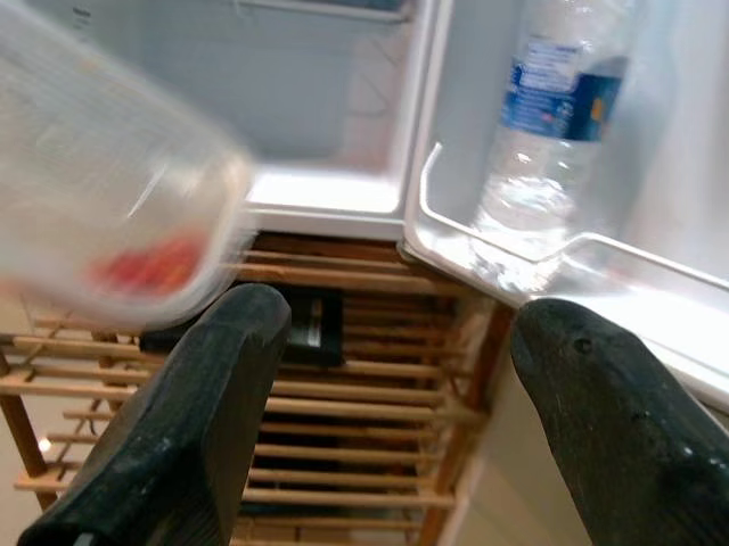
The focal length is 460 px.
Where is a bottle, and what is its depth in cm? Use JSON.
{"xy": [571, 61], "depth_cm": 23.9}
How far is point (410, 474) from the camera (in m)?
0.778
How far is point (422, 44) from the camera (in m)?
0.329
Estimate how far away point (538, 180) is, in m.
0.274
